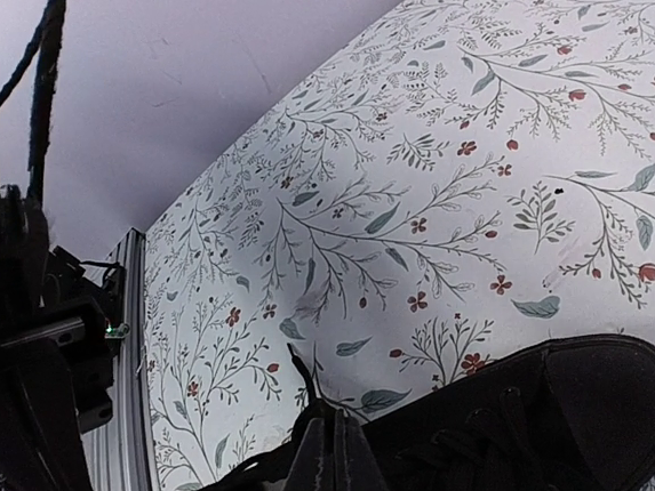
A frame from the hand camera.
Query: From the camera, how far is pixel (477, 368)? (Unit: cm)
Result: Estimated at 19.4 cm.
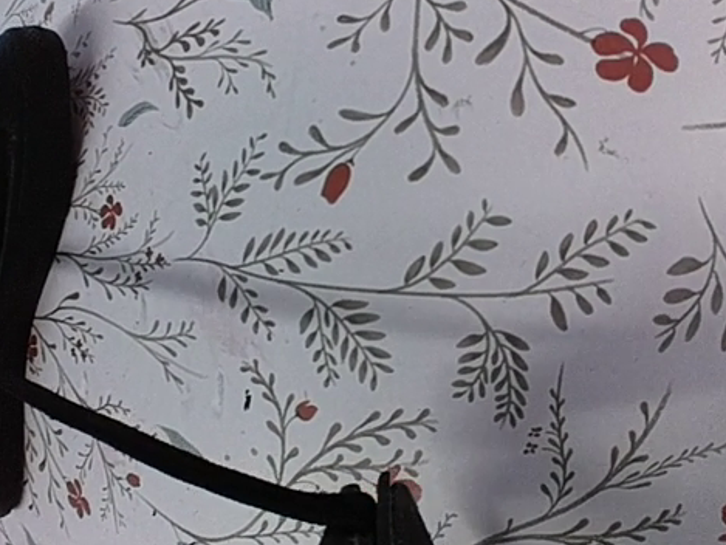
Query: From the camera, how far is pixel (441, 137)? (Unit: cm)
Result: Estimated at 12.2 cm.
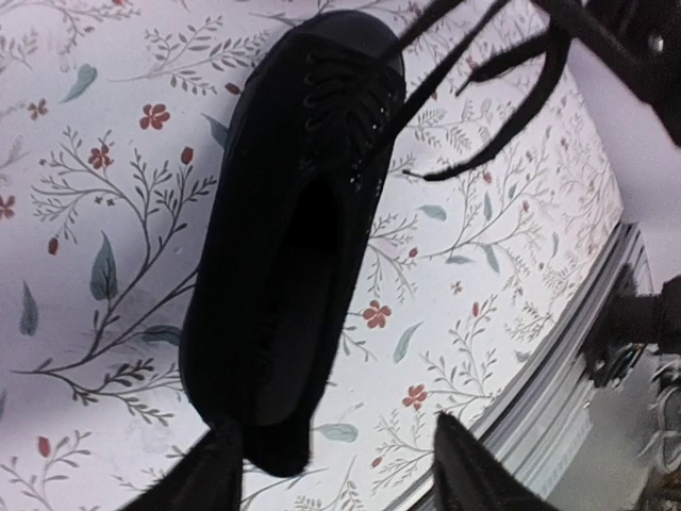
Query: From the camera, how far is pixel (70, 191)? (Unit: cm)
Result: Estimated at 14.4 cm.
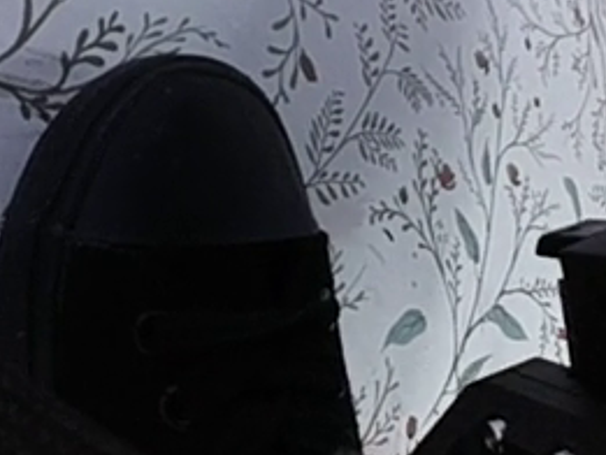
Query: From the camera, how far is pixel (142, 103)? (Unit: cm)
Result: Estimated at 17.9 cm.
